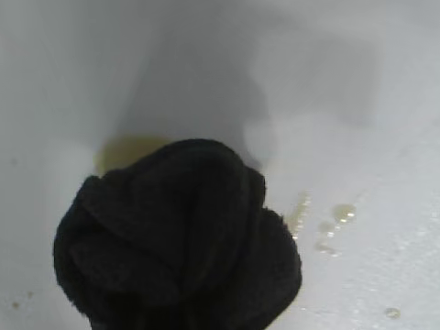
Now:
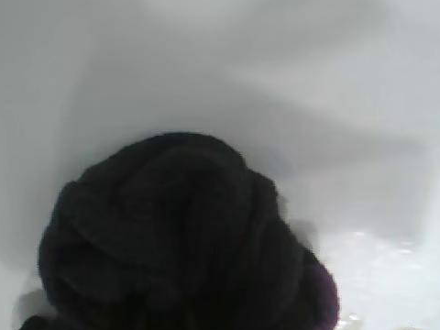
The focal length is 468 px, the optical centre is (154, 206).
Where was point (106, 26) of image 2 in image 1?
out of view
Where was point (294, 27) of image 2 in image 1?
out of view
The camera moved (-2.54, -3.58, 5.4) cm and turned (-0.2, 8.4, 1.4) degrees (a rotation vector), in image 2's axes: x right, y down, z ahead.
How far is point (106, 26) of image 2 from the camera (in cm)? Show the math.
Match in image 1: out of view, so can't triangulate
Depth by eye: about 11.3 cm
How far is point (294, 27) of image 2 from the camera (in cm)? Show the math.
Match in image 1: out of view, so can't triangulate
Depth by eye: about 10.8 cm
